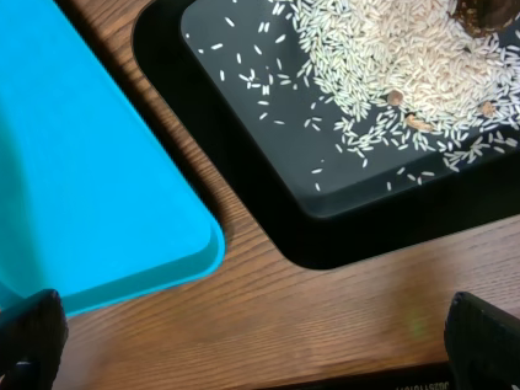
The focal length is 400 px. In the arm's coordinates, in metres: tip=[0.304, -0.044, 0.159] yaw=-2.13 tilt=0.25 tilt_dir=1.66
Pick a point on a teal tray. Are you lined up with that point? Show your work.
Teal tray: pixel (75, 217)
Spot straight below the gripper: (310, 75)
Error right in the image: about -0.189 m
Error up in the image: about -0.141 m
Image right, in the arm's axes = (cos(yaw), sin(yaw)) = (cos(-2.13), sin(-2.13)) = (-0.531, -0.848)
Image up, in the arm's axes = (-sin(yaw), cos(yaw)) = (0.848, -0.531)
Move = error right * image right + error up * image up = -0.189 * (-0.531, -0.848) + (-0.141) * (0.848, -0.531) = (-0.019, 0.235) m
Goal = tip + move = (0.304, -0.044) + (-0.019, 0.235) = (0.285, 0.191) m
Distance to move = sqrt((-0.019)^2 + 0.235^2) = 0.236 m
Lined up (within 0.02 m)? 0.236 >= 0.02, so no
